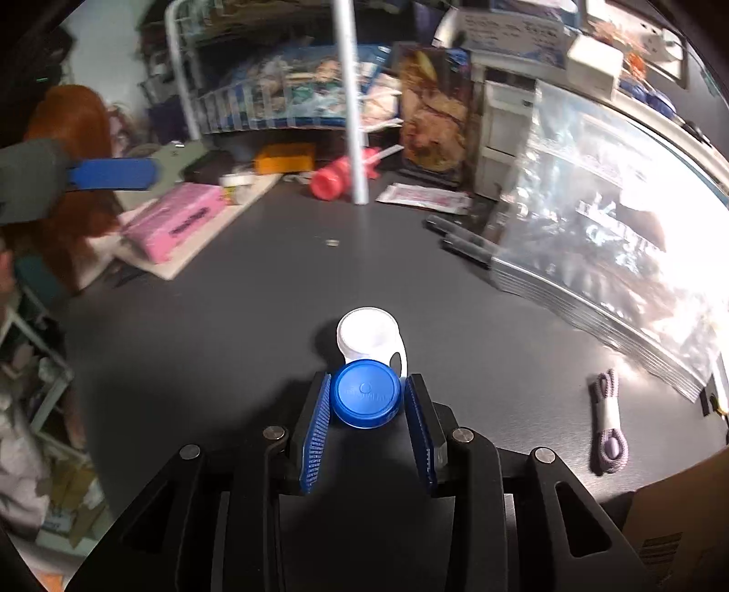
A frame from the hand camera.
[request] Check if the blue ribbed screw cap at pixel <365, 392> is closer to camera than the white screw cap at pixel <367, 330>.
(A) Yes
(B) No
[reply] A
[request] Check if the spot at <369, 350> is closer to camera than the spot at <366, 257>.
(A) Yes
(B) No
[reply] A
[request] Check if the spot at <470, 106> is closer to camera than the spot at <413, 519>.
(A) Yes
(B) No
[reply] B
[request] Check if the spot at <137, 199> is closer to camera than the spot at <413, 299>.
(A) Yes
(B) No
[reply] B
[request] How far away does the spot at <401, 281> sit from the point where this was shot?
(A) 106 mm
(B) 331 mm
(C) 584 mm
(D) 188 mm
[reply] D
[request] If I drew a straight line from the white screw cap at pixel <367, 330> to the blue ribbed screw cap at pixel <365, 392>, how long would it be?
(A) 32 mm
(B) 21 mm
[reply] A
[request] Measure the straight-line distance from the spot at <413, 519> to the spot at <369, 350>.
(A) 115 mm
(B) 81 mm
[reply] B
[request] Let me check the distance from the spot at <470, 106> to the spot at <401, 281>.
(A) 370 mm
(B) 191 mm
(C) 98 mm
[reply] B
